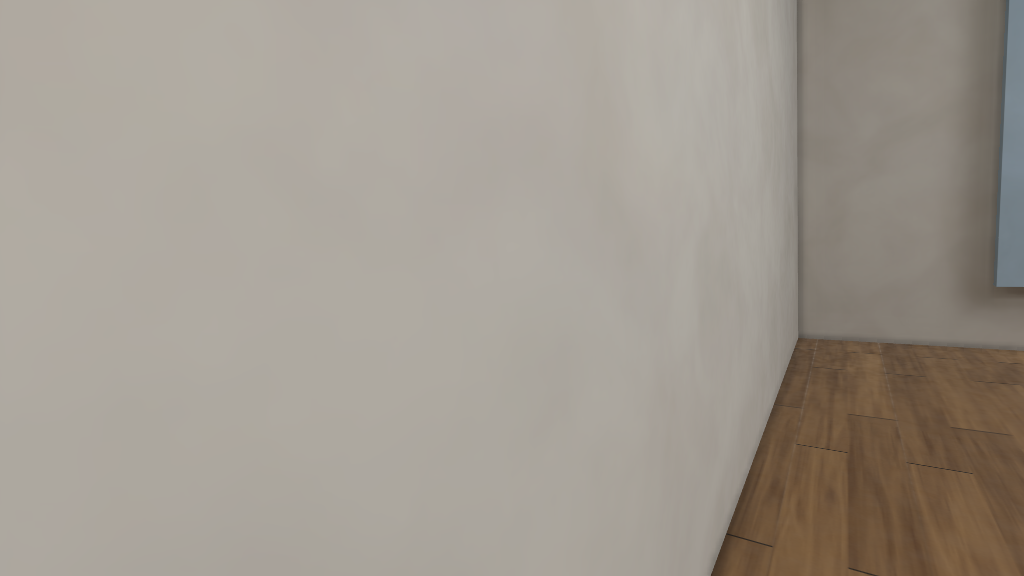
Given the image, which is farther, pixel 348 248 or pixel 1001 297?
pixel 1001 297

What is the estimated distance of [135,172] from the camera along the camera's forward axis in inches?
6.86

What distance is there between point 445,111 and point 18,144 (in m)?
0.207

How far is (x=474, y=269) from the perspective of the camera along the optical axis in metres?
0.334

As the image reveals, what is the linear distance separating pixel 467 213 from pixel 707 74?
76.6 cm

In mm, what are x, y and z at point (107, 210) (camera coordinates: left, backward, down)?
(143, -168, -27)

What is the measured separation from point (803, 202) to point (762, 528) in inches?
79.45

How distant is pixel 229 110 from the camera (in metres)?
0.201

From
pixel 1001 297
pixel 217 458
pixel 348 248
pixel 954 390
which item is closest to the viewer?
pixel 217 458

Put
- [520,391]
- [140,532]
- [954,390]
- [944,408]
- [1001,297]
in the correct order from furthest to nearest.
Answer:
[1001,297], [954,390], [944,408], [520,391], [140,532]

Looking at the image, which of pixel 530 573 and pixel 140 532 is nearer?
pixel 140 532

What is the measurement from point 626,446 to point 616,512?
0.242 ft

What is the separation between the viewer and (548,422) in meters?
0.418

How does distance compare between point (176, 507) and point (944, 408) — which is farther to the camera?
point (944, 408)

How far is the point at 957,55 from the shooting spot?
83.19 inches

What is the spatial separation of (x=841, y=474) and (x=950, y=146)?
1.845 meters

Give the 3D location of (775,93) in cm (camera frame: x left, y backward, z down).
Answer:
(-95.6, -172.6, -70.5)

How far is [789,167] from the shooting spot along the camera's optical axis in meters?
2.165

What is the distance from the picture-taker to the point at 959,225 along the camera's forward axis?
2186 millimetres

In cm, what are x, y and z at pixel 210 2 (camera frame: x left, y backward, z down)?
(12.3, -19.5, -11.7)

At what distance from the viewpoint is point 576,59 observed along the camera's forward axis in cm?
45.7

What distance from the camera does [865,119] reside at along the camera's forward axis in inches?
91.54

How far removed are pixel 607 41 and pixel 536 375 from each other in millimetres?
369
